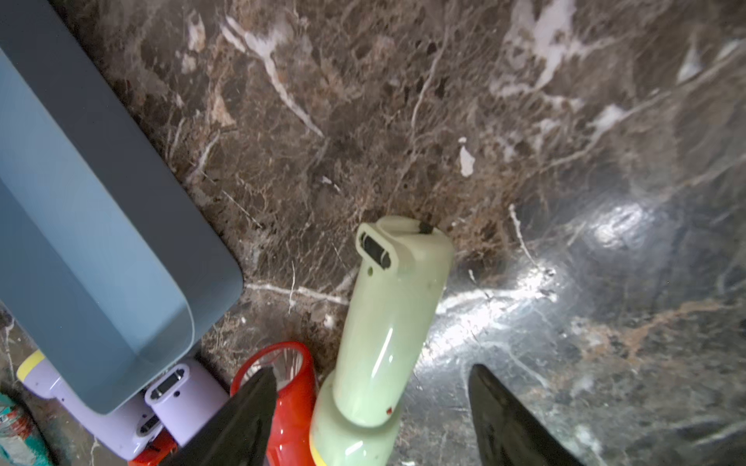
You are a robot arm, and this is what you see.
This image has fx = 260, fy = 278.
[request] Exercise: find the lateral displacement from the fingertips to the blue-grey storage box at (120, 274). [cm]
[reply] 20.3 centimetres left.
[request] Give the along-axis distance from the fingertip plane to the blue-grey storage box at (120, 274). [cm]
[reply] Approx. 10.8 centimetres.
[request] What's the horizontal offset of the red flashlight at (286, 356) from the tool tip in this view? [cm]
[reply] 5.7 centimetres left.
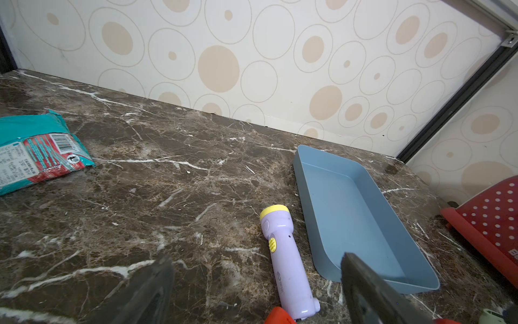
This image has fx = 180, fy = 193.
[request] Exercise: find the lateral displacement from the fingertips to the teal packet at (42, 152). [cm]
[reply] 26.2 centimetres left.
[request] Give the along-axis distance from the fingertip plane to the lilac flashlight at (299, 303). [cm]
[reply] Approx. 4.4 centimetres.
[request] What's the horizontal offset of the lilac flashlight at (299, 303) from the tool tip in this view? [cm]
[reply] 4.5 centimetres right.
